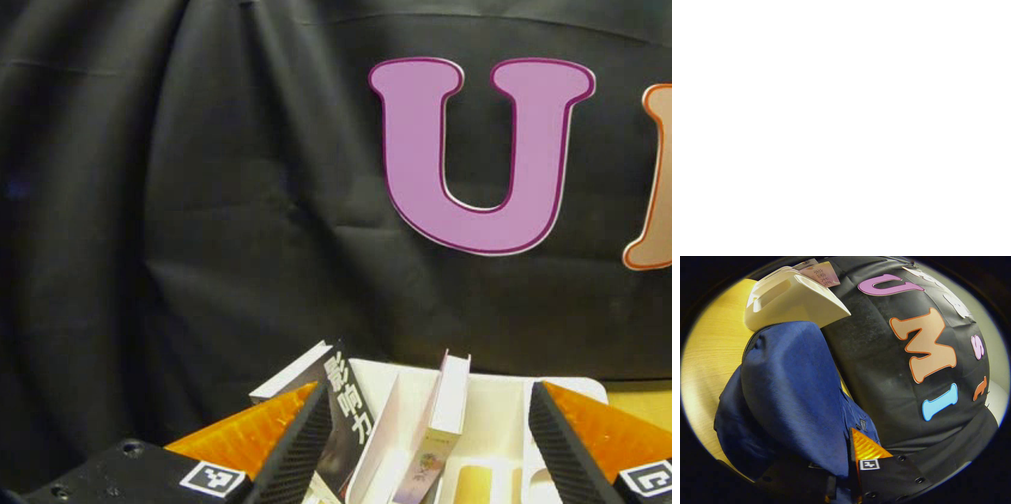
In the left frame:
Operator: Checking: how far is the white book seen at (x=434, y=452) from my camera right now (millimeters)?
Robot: 296 millimeters
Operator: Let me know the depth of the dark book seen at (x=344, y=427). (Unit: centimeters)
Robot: 40.6 centimeters
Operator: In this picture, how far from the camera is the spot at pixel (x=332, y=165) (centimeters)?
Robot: 58.7 centimeters
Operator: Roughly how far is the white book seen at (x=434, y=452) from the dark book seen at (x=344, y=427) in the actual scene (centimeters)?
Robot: 13.6 centimeters
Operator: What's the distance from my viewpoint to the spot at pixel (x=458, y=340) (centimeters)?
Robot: 64.5 centimeters
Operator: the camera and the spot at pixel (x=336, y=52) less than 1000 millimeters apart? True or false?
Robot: true
